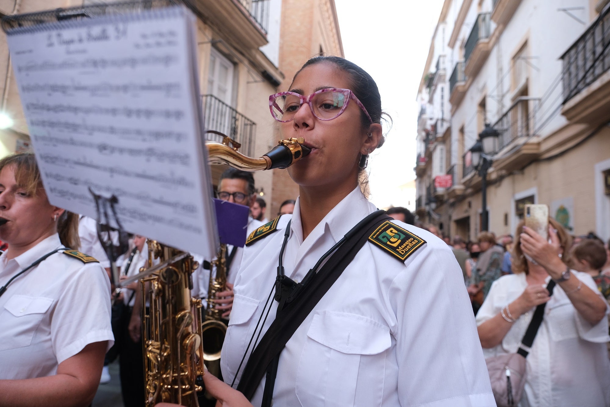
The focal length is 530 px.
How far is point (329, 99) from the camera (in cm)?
83.3
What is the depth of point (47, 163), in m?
0.552
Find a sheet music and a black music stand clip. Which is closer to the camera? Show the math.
Sheet music: at (120, 121), depth ≈ 47.8 cm
Black music stand clip: at (108, 231), depth ≈ 58.9 cm
Compare the depths: 47.8 < 58.9
Answer: sheet music
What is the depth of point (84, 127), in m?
0.505
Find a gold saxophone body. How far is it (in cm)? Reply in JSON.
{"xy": [182, 310], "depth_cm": 70.4}
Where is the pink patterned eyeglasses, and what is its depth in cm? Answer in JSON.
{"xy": [316, 103], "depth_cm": 83.2}
